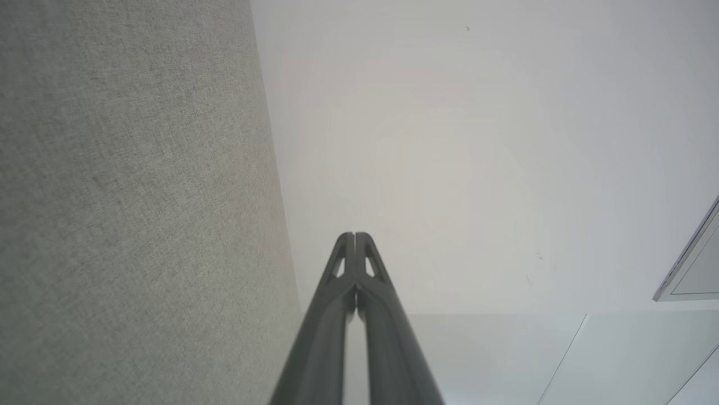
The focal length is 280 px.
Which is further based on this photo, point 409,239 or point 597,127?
point 409,239

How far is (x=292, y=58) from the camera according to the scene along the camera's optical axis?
21.41 inches

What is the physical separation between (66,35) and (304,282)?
77.2cm

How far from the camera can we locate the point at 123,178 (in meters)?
0.157

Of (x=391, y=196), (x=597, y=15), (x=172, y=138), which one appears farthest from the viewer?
(x=391, y=196)

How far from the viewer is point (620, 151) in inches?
19.85

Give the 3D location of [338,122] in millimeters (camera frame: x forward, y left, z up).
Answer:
(582, 41, 155)

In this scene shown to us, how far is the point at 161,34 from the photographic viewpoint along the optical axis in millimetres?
184

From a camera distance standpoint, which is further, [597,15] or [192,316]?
[597,15]

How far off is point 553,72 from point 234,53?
0.499 m

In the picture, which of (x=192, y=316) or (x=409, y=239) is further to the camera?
(x=409, y=239)

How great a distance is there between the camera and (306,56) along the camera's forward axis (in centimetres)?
54.0

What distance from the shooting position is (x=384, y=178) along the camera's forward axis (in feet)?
2.055

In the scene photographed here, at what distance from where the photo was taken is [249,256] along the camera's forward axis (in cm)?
31.4

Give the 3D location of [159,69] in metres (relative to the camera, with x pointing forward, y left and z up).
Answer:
(0.182, 0.135, 0.087)

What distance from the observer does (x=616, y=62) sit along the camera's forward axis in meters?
0.434

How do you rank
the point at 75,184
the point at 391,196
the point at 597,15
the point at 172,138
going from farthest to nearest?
the point at 391,196 → the point at 597,15 → the point at 172,138 → the point at 75,184

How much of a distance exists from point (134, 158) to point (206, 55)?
0.421ft

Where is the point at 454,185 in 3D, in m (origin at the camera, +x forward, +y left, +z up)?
(0.602, -0.209, 0.024)

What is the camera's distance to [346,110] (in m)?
0.571

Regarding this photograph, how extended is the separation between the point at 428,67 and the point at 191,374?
0.549 metres

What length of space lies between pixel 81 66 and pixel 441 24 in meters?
0.505

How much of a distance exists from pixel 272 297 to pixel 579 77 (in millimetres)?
608
